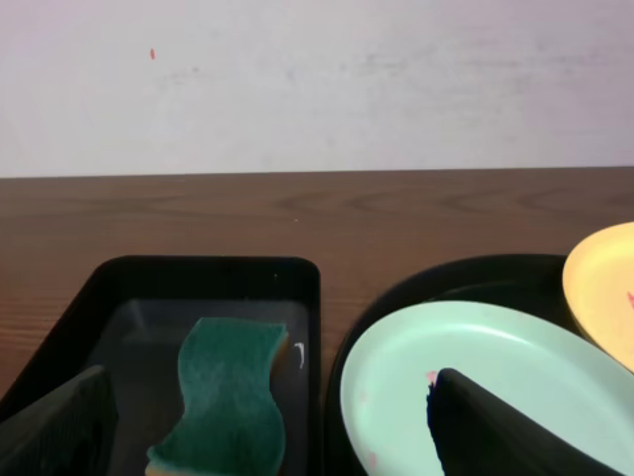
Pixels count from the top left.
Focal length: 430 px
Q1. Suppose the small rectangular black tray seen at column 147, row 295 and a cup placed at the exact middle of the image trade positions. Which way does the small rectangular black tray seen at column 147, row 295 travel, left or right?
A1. Right

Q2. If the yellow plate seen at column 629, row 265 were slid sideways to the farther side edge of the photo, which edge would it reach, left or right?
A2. Left

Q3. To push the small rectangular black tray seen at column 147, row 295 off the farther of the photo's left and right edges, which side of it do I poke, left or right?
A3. Left

